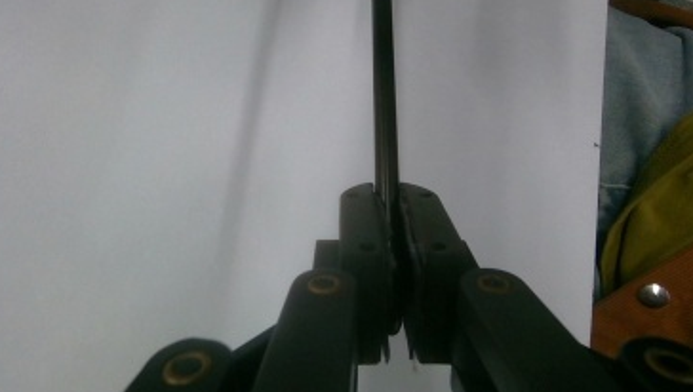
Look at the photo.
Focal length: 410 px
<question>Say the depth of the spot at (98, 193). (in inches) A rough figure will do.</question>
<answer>It's 6 inches away.</answer>
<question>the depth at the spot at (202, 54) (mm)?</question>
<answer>Roughly 177 millimeters from the viewpoint.</answer>
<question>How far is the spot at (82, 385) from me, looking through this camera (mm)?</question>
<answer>141 millimeters or so.</answer>
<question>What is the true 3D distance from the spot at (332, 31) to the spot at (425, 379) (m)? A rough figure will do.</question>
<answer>I get 0.15 meters.</answer>
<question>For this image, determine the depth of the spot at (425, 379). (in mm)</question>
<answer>157 millimeters.</answer>
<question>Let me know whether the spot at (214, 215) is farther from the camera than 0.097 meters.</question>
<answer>yes</answer>
